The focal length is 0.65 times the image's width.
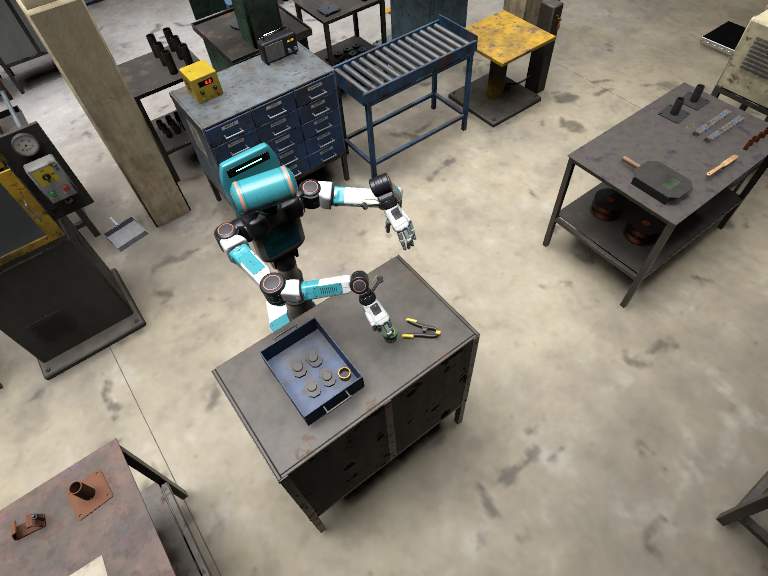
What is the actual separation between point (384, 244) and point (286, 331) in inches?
68.58

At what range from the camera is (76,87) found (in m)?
2.927

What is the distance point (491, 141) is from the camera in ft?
14.060

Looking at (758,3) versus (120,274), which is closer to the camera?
(120,274)

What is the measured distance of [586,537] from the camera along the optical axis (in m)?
2.499

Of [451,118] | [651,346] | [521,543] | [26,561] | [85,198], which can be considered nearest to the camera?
[26,561]

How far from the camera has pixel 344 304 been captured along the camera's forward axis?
2.204 m

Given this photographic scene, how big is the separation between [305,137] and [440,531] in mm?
2620

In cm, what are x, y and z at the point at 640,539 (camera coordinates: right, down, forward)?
(126.1, 123.6, 248.1)

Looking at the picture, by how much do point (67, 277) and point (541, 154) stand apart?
3.514 m

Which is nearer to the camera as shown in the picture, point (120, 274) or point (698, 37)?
point (120, 274)

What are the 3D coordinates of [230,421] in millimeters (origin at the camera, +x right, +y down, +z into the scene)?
(-897, 780, 2949)

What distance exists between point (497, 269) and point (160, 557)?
2.557 metres

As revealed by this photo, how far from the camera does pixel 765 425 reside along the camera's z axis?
9.098 ft

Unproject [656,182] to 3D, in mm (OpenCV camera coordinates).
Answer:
(1463, -566, 2711)

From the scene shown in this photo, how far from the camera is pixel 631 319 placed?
3206mm

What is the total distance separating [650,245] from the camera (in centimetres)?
316.5

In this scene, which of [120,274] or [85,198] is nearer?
[85,198]

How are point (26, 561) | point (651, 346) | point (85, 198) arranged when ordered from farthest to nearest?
point (651, 346) → point (85, 198) → point (26, 561)

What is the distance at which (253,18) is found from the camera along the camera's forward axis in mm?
3559

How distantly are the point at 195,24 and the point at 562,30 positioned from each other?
11.908 feet

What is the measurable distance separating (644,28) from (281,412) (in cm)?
548.0

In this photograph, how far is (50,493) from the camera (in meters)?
1.972
